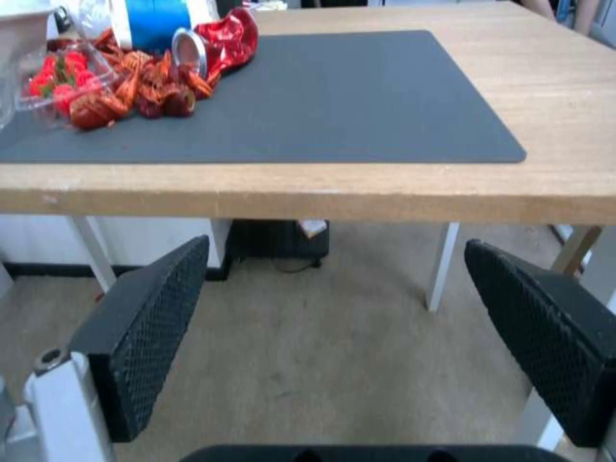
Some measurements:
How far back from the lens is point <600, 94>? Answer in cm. 31.0
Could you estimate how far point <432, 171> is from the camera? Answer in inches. 9.5
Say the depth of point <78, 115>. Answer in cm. 31.9
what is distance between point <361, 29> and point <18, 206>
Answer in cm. 54.9
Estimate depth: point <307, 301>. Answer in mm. 1139
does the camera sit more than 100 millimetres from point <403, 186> yes
